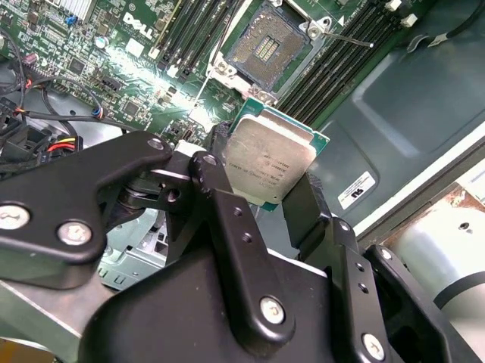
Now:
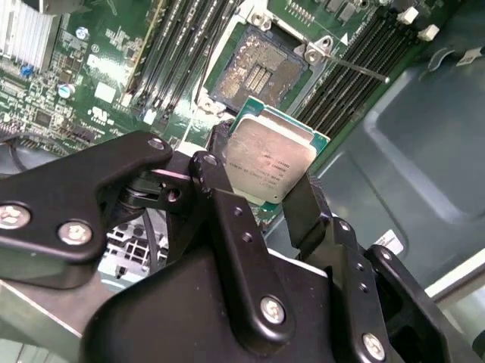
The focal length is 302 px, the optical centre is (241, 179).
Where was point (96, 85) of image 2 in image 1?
[128, 41]
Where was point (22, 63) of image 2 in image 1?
[68, 14]
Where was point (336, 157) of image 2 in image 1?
[327, 124]
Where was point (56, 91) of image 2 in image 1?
[92, 42]
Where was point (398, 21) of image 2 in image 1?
[385, 8]
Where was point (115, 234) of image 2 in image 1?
hidden
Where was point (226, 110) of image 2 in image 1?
[238, 73]
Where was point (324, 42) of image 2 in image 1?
[324, 22]
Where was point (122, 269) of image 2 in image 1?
hidden
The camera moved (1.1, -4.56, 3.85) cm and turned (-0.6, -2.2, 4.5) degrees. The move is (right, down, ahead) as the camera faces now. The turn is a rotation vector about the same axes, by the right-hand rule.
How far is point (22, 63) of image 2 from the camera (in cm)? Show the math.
Match in image 1: (68, 14)
Lens distortion: small
Without the rotation = (68, 14) rotated by (0.6, 2.2, -4.5) degrees = (70, 27)
Disparity in x = 70 - 22 = 48 px
Pixels from centre = 70 - 241 = -171 px
Depth = (focal length * move right - pixels from centre * move ahead) / disparity = (302 * 1.1 - (-171) * 3.85) / 48 = (332.2 - (-658.35)) / 48 = 990.55 / 48 = 20.6 cm
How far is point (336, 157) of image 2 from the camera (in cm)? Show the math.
Match in image 1: (327, 124)
Lens distortion: small
Without the rotation = (327, 124) rotated by (0.6, 2.2, -4.5) degrees = (335, 113)
Disparity in y = 113 - 157 = -44 px
Pixels from centre = 113 - 179 = -66 px
Depth = (focal length * move down - pixels from centre * move ahead) / disparity = (302 * (-4.56) - (-66) * 3.85) / (-44) = (-1377.12 - (-254.1)) / (-44) = -1123.02 / (-44) = 25.5 cm
